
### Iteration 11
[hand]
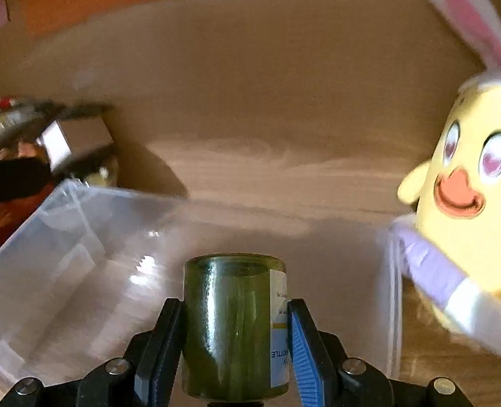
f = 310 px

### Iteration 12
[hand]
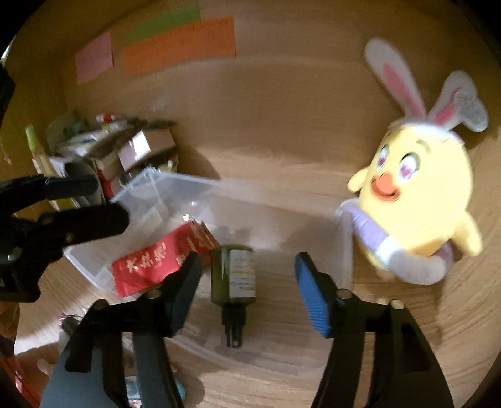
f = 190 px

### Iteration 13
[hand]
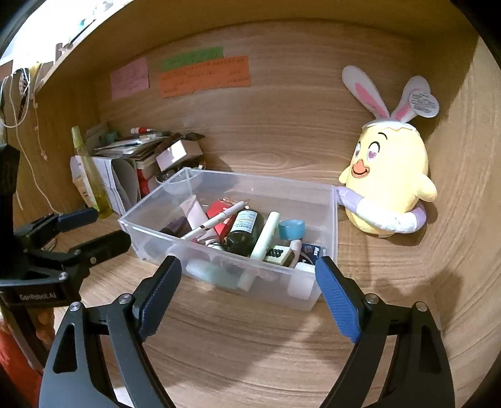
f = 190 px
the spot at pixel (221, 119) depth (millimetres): 358
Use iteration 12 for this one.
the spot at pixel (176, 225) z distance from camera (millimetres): 267
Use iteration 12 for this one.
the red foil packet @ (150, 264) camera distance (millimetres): 195
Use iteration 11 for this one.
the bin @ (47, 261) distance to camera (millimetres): 210
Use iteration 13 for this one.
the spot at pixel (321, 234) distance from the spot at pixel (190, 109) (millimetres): 349
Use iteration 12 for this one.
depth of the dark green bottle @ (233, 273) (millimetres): 157
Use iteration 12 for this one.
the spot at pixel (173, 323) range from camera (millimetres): 65
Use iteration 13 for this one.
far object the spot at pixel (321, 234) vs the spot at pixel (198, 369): spot at pixel (321, 234)
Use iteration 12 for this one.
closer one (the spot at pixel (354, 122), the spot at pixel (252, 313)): spot at pixel (252, 313)
